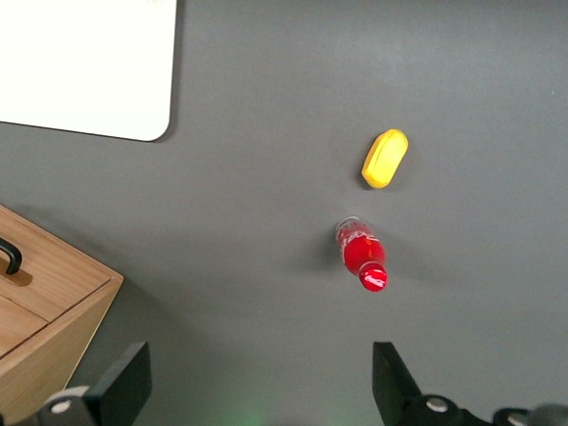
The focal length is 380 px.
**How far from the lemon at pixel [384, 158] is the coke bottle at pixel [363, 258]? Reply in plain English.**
I get 0.150m.

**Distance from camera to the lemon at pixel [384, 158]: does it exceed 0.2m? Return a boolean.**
True

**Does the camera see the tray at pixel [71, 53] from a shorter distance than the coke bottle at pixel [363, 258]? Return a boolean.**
False

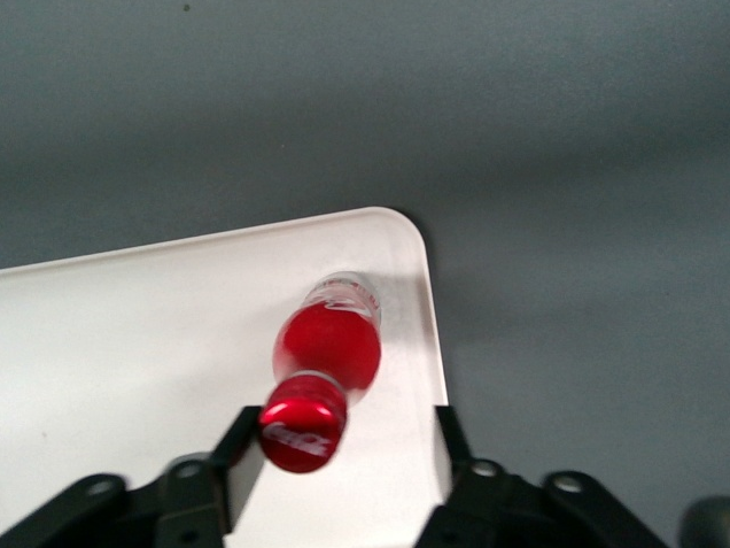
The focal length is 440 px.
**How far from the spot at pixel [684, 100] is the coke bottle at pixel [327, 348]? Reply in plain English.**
I get 0.303m.

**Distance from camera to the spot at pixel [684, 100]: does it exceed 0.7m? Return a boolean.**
False

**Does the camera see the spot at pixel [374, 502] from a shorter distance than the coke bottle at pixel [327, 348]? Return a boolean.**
False

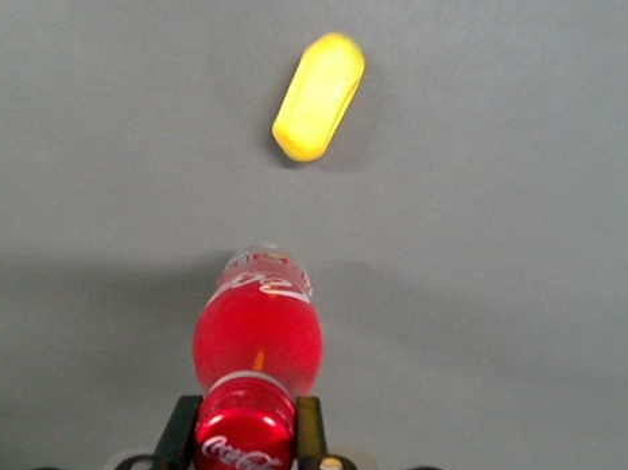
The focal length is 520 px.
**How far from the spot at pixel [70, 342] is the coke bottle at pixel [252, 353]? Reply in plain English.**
I get 0.288m.

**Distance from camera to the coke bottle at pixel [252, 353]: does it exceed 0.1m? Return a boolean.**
True

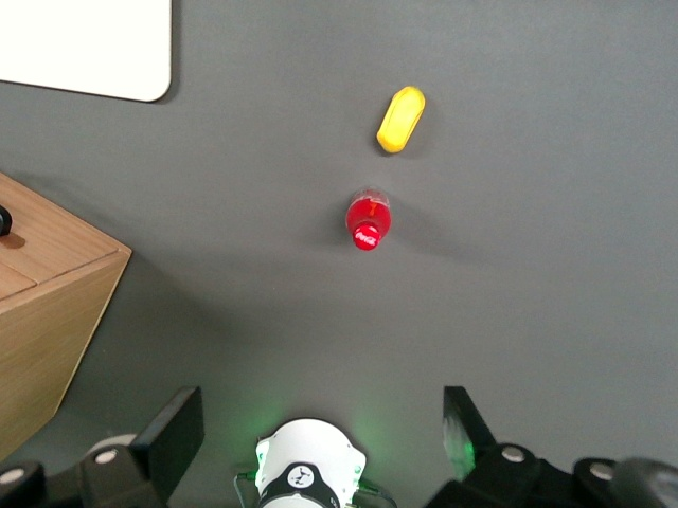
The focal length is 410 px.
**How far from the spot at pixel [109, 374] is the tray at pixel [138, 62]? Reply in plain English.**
I get 0.497m.

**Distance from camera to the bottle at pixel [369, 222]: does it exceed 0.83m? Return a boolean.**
False

